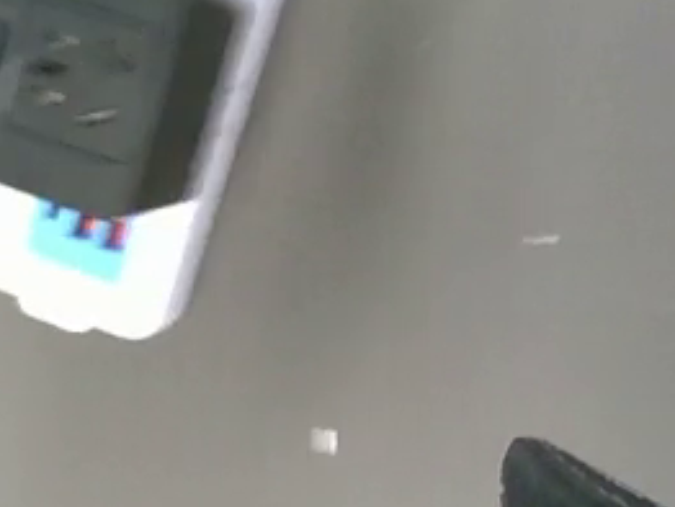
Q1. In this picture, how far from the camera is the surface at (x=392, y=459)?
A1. Approx. 32.1 centimeters

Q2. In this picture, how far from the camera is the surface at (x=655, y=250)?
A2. Approx. 30.1 centimeters

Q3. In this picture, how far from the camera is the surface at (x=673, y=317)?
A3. Approx. 30.2 centimeters

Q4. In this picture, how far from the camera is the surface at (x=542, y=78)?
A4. Approx. 30.2 centimeters

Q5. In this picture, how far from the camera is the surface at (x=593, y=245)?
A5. Approx. 30.4 centimeters

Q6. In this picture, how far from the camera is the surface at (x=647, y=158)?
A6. Approx. 29.9 centimeters

